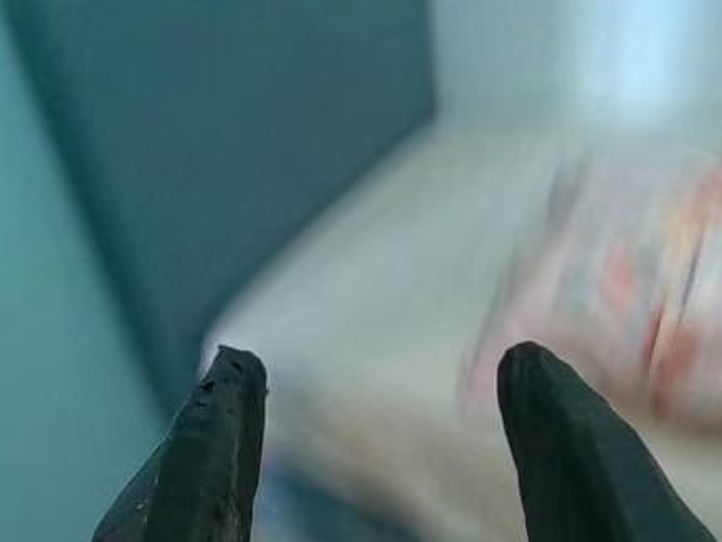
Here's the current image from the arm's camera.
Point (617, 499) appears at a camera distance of 7.2cm.
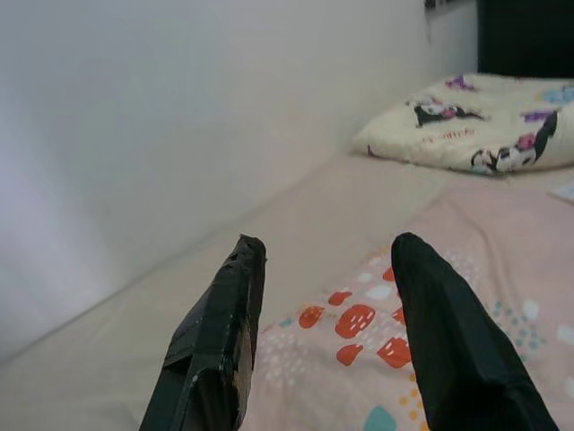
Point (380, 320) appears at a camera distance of 39.7cm.
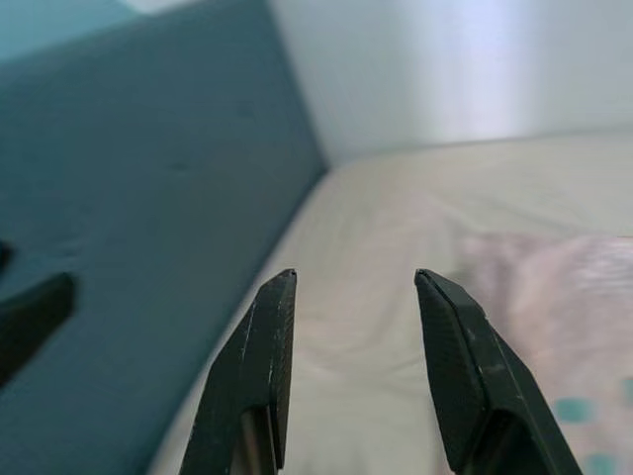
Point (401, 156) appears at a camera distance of 93.7cm.
